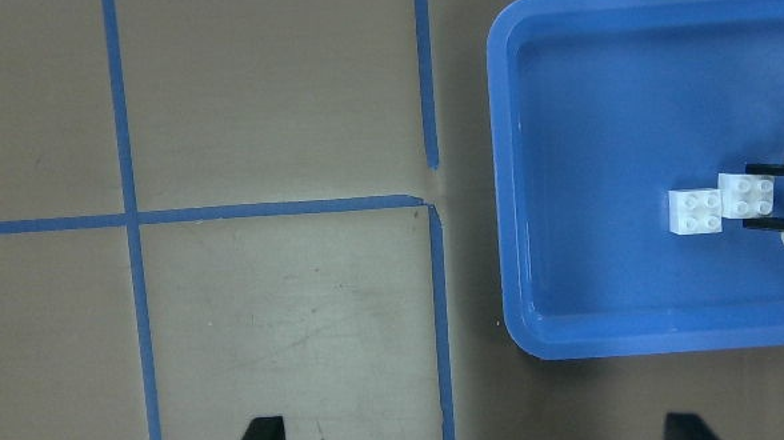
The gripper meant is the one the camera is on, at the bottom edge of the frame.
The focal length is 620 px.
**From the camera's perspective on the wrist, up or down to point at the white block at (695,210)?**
Up.

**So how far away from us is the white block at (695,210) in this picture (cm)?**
46.1 cm.

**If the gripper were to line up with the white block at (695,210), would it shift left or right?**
Right.

